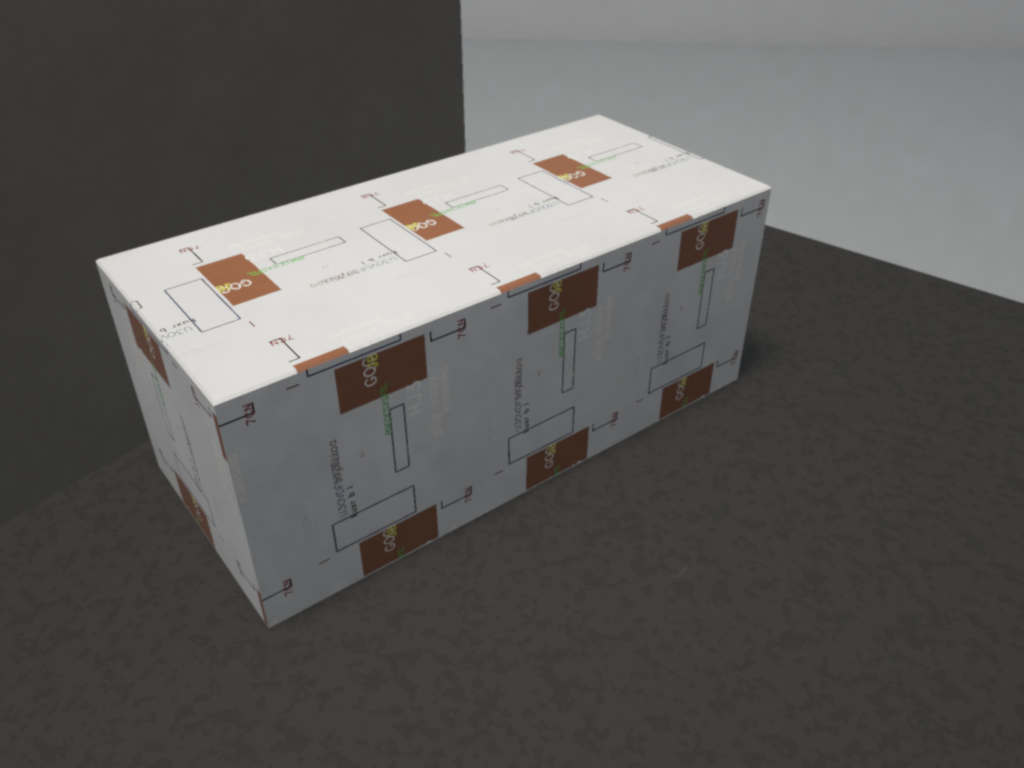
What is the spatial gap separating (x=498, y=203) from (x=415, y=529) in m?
0.126

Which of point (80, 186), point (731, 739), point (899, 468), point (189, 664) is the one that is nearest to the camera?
point (731, 739)

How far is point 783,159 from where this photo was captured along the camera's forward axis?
2.564 m

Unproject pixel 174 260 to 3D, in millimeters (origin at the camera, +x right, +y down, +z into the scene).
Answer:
(-115, -42, 309)

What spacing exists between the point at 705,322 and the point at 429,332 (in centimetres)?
14.1

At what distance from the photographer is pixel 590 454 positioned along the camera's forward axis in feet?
1.211

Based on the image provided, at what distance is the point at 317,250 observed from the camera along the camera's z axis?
0.315 metres

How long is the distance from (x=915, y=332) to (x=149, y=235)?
405 mm

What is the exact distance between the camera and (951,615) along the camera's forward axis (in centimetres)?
30.6

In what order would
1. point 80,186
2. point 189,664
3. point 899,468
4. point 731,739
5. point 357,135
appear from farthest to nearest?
point 357,135 → point 80,186 → point 899,468 → point 189,664 → point 731,739

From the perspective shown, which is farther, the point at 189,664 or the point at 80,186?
the point at 80,186

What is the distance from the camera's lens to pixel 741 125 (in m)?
2.777

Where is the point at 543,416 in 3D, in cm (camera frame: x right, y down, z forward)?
(1.2, 1.2, 33.8)

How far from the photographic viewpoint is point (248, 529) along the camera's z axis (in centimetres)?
27.4

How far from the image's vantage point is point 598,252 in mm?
314

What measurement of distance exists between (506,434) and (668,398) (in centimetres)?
8.9

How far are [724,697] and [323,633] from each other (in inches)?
5.13

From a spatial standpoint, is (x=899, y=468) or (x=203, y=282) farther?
(x=899, y=468)

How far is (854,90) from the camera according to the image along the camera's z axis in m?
3.035

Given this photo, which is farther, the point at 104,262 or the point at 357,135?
the point at 357,135

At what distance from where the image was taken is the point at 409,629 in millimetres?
301

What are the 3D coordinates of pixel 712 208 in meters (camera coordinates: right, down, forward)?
(0.076, -0.066, 0.342)

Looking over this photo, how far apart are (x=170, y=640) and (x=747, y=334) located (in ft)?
0.957
